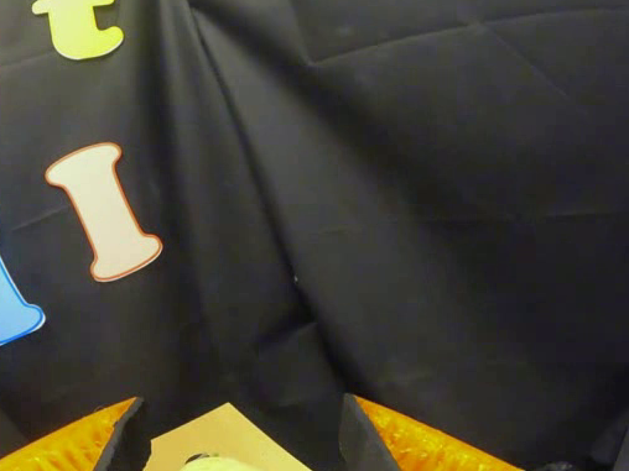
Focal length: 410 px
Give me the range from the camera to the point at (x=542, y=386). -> About 63.7 centimeters
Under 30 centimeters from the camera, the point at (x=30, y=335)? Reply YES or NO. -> NO
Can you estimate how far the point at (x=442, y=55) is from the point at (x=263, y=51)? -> About 36.6 centimeters
